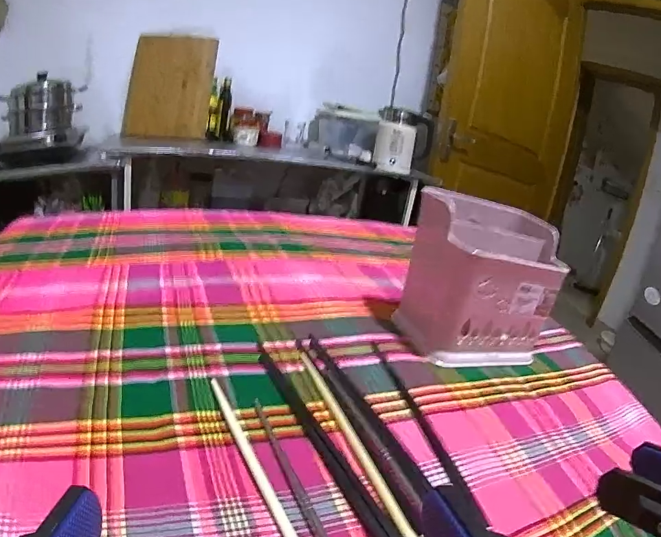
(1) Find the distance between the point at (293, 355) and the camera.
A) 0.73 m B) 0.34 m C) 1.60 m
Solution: B
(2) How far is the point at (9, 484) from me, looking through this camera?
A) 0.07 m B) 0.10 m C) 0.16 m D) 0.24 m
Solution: C
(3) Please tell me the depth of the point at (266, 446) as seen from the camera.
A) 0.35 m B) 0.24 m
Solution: B
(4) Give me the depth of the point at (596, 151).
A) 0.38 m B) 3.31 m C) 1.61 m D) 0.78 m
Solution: B
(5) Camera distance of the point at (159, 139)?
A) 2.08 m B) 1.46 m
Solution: B
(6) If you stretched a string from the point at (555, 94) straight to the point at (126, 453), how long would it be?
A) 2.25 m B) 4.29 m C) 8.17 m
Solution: A
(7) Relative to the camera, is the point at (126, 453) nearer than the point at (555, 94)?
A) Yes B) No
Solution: A
